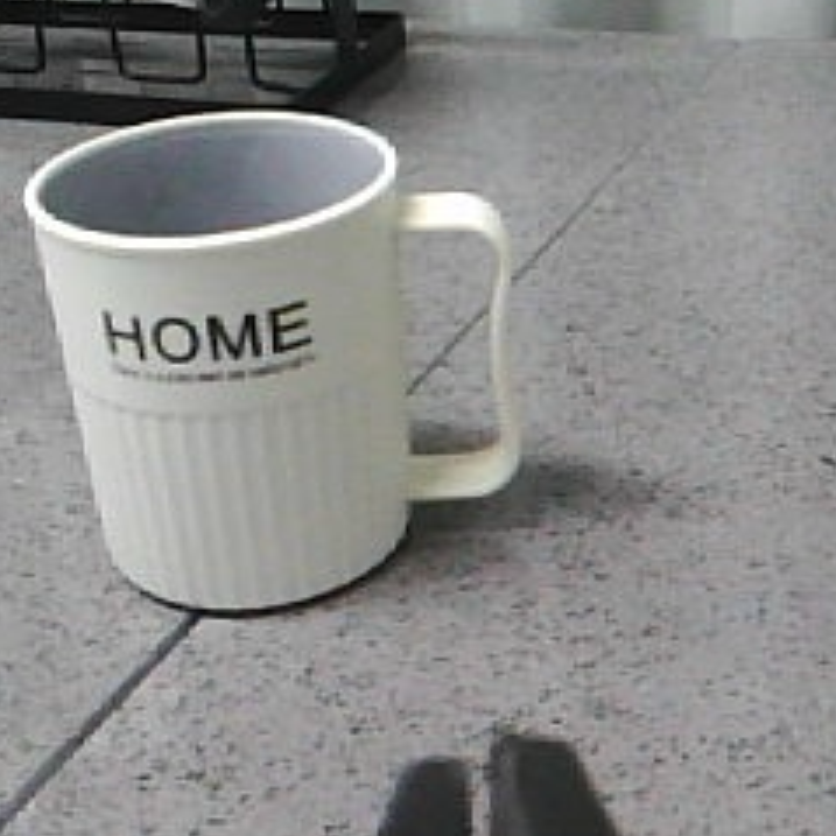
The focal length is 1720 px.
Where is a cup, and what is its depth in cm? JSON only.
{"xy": [243, 358], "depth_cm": 36.6}
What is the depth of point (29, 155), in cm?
68.3
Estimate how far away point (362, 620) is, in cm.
39.6
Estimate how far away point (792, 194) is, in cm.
60.8
